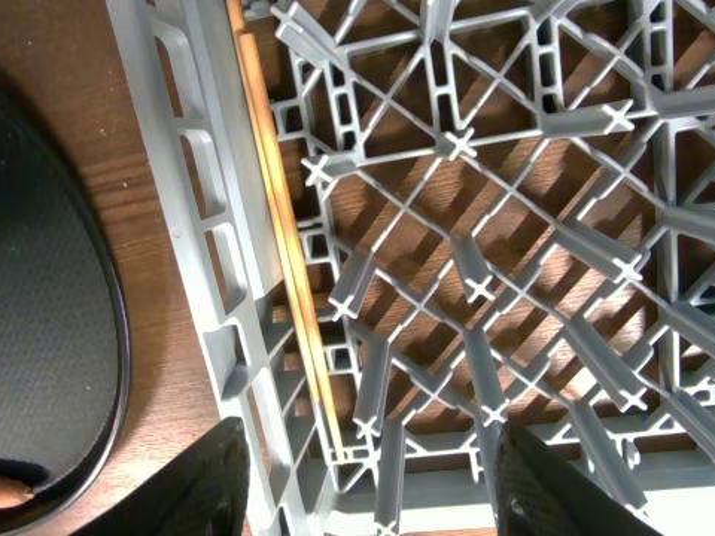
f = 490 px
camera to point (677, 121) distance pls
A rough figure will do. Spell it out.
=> twenty-three centimetres
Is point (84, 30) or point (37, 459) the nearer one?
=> point (84, 30)
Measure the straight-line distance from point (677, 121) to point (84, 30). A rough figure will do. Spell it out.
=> thirty-one centimetres
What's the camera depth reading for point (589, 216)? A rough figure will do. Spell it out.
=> twenty-six centimetres
